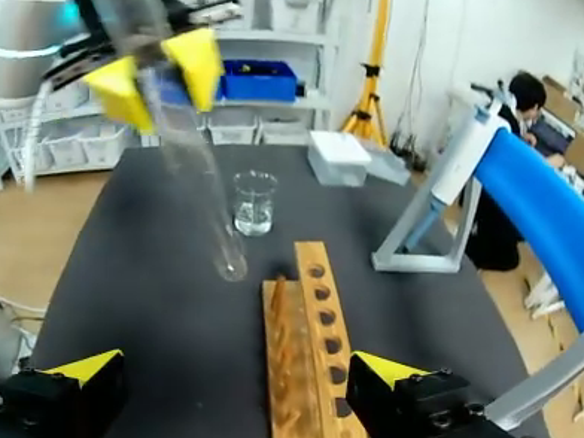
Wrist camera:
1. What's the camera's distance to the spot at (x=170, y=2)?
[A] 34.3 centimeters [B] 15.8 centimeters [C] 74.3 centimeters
[B]
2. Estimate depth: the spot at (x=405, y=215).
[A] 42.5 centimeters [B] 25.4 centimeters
[A]
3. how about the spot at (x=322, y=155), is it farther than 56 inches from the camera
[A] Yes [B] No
[B]
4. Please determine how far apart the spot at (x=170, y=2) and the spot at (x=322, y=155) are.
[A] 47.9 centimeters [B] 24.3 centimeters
[A]
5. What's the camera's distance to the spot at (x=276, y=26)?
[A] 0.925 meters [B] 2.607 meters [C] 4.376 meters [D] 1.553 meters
[D]
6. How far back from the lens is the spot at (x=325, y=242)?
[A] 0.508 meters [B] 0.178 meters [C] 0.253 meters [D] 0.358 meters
[A]
